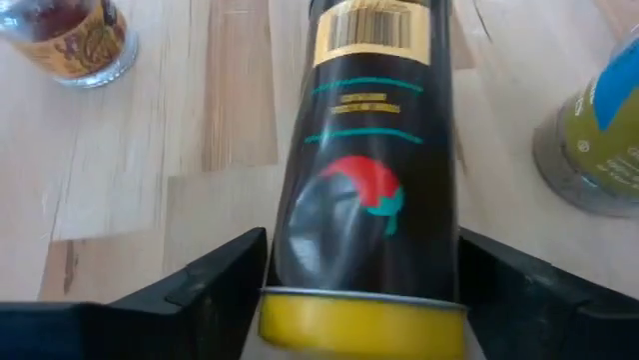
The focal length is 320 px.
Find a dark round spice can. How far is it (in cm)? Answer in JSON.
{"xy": [360, 299], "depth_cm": 6.3}
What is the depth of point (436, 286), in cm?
6.8
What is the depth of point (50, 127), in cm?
13.9
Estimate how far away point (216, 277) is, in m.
0.07
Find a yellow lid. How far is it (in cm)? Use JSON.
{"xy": [357, 328], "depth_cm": 6.1}
